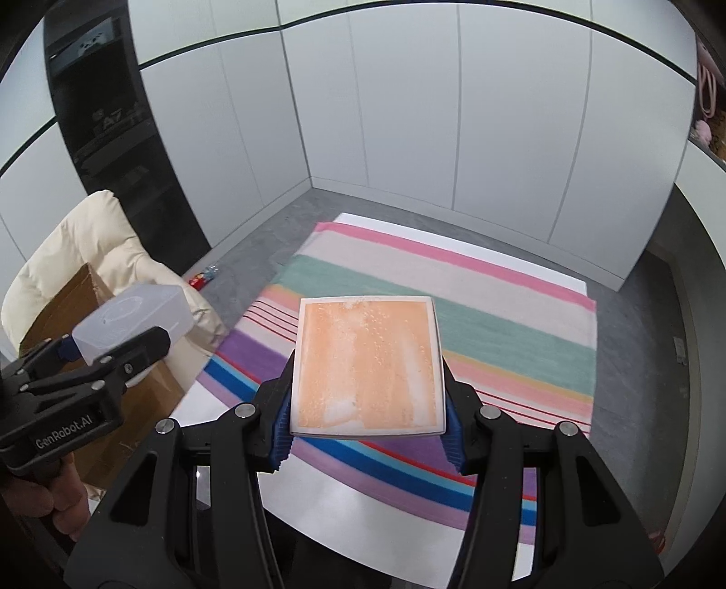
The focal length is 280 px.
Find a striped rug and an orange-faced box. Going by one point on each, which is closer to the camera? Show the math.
Striped rug: pixel (499, 326), depth ~ 38.5 cm
Orange-faced box: pixel (367, 362), depth ~ 9.0 cm
Depths: 9.0 < 38.5
Closer to the camera: orange-faced box
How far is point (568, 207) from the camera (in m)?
0.86
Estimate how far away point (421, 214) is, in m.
1.36
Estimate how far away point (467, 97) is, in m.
0.81
